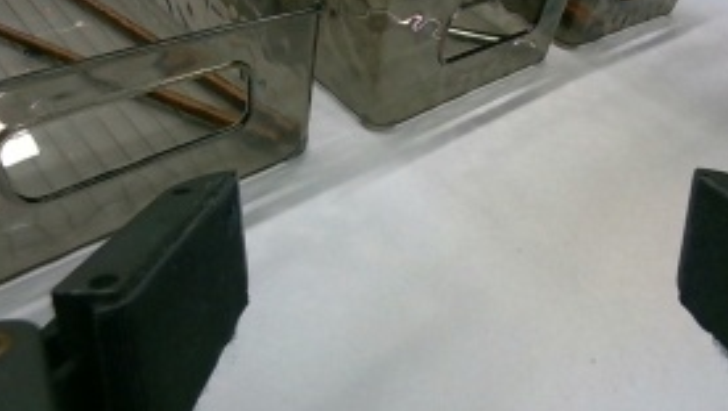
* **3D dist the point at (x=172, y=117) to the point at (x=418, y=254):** 5 inches.
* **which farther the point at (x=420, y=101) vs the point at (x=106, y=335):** The point at (x=420, y=101).
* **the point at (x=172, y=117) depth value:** 11 inches.
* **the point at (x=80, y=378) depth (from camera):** 3 inches.
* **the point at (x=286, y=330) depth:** 8 inches.
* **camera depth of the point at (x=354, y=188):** 10 inches.
